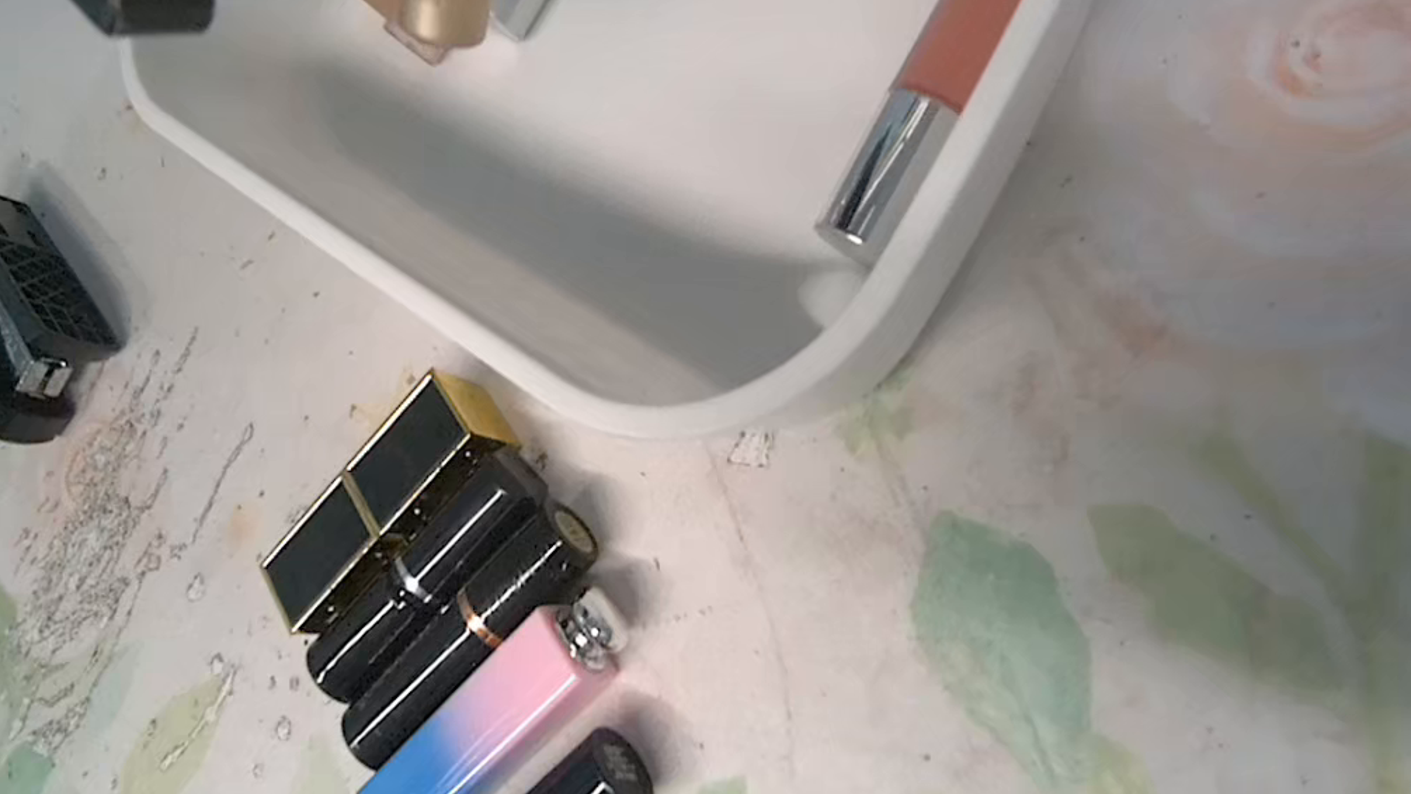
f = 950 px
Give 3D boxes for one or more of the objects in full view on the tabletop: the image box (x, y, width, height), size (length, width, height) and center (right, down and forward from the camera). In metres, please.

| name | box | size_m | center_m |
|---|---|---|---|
| black lipstick tube | [341, 505, 256, 264] | [0.080, 0.016, 0.020] | [-0.058, 0.057, 0.238] |
| black and gold lipstick | [260, 372, 257, 262] | [0.077, 0.024, 0.023] | [-0.083, 0.028, 0.253] |

